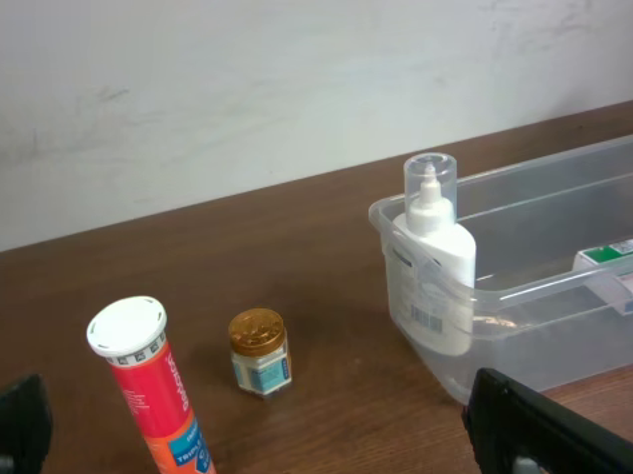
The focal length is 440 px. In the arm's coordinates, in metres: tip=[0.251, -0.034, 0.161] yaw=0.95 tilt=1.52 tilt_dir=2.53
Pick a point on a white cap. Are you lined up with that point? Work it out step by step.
White cap: at (130, 322)
Spot straight below the gripper: below the image
Offset right in the image ≈ -0.059 m
Offset up in the image ≈ 0.072 m
Image right, in the arm's axes = (cos(yaw), sin(yaw)) = (cos(0.95), sin(0.95)) = (0.582, 0.813)
Image up, in the arm's axes = (-sin(yaw), cos(yaw)) = (-0.813, 0.582)
Move = offset right * image right + offset up * image up = -0.059 * (0.582, 0.813) + 0.072 * (-0.813, 0.582) = (-0.093, -0.006) m
Target = tip + move = (0.251, -0.034) + (-0.093, -0.006) = (0.158, -0.040) m
Distance to move = sqrt((-0.093)^2 + (-0.006)^2) = 0.093 m
Lined up (within 0.02 m)? 0.093 >= 0.02, so no
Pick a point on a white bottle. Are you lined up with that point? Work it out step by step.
White bottle: at (438, 311)
Spot straight below the gripper: below the image
Offset right in the image ≈ 0.092 m
Offset up in the image ≈ 0.142 m
Image right, in the arm's axes = (cos(yaw), sin(yaw)) = (cos(0.95), sin(0.95)) = (0.582, 0.813)
Image up, in the arm's axes = (-sin(yaw), cos(yaw)) = (-0.813, 0.582)
Move = offset right * image right + offset up * image up = 0.092 * (0.582, 0.813) + 0.142 * (-0.813, 0.582) = (-0.062, 0.157) m
Target = tip + move = (0.251, -0.034) + (-0.062, 0.157) = (0.189, 0.123) m
Distance to move = sqrt((-0.062)^2 + 0.157^2) = 0.169 m
Lined up (within 0.02 m)? 0.169 >= 0.02, so no
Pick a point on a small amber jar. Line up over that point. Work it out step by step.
Small amber jar: at (257, 326)
Spot straight below the gripper: below the image
Offset right in the image ≈ -0.022 m
Offset up in the image ≈ 0.163 m
Image right, in the arm's axes = (cos(yaw), sin(yaw)) = (cos(0.95), sin(0.95)) = (0.582, 0.813)
Image up, in the arm's axes = (-sin(yaw), cos(yaw)) = (-0.813, 0.582)
Move = offset right * image right + offset up * image up = -0.022 * (0.582, 0.813) + 0.163 * (-0.813, 0.582) = (-0.145, 0.077) m
Target = tip + move = (0.251, -0.034) + (-0.145, 0.077) = (0.106, 0.043) m
Distance to move = sqrt((-0.145)^2 + 0.077^2) = 0.164 m
Lined up already (within 0.02 m)? 0.164 >= 0.02, so no
